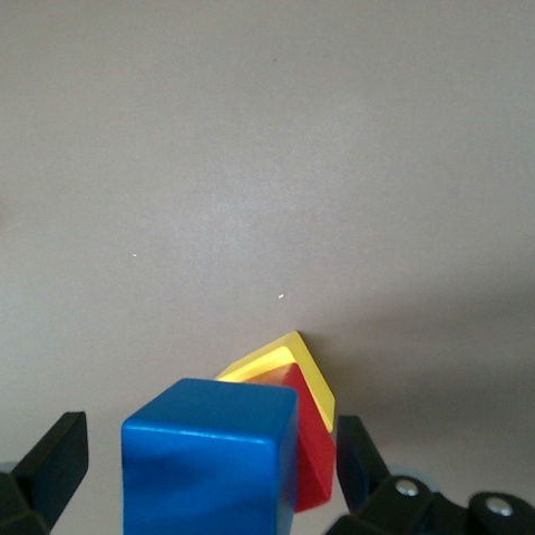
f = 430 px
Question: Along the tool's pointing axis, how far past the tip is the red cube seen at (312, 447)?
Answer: 6 millimeters

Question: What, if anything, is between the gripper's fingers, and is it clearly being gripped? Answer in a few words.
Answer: Colored blocks, not clearly gripped

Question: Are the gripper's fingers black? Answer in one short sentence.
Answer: Yes, the gripper's fingers are black.

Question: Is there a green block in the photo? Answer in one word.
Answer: No

